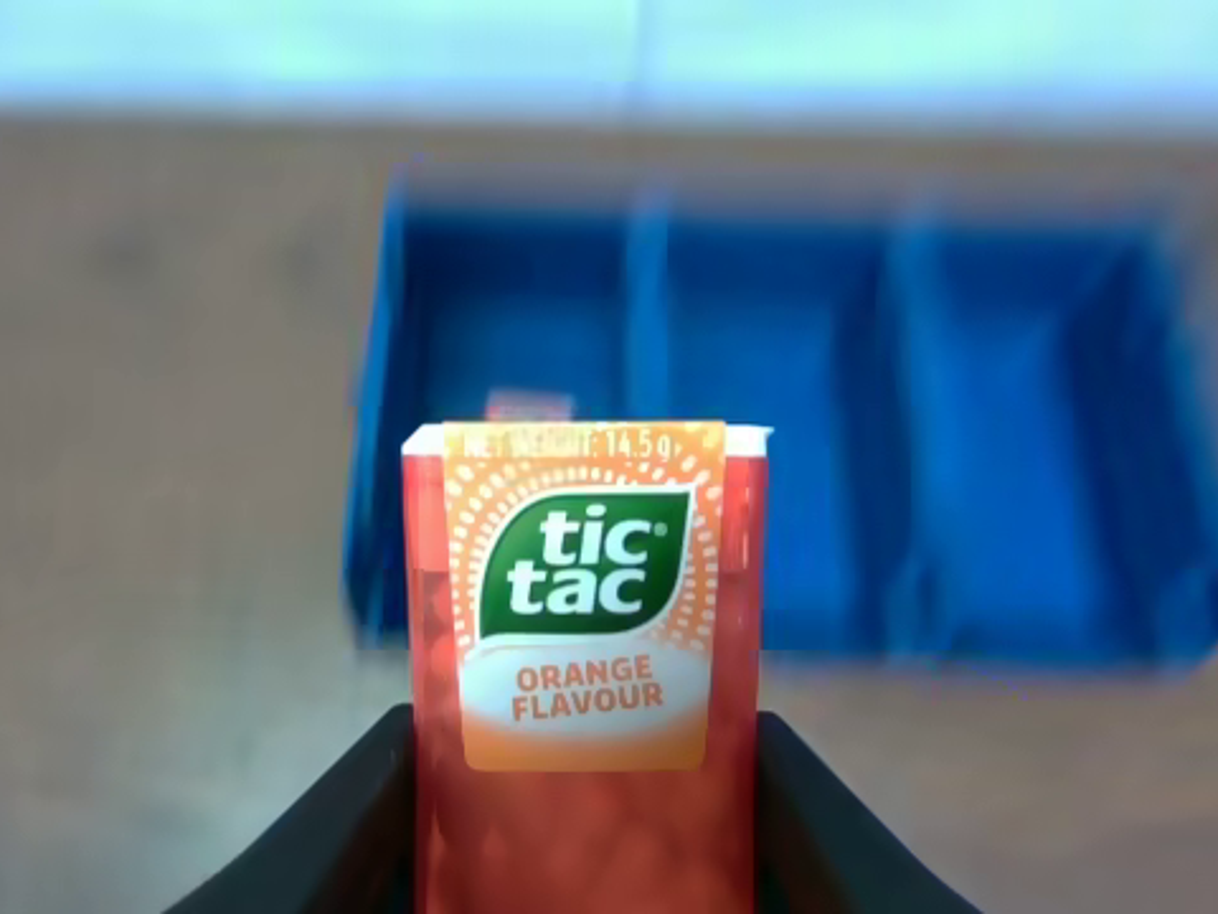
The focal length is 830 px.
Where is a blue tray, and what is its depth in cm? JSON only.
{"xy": [1006, 529], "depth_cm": 34.6}
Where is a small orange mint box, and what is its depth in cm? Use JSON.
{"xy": [582, 521], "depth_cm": 7.7}
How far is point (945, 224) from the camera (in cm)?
30.7
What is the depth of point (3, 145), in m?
0.411
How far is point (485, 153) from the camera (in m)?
0.415
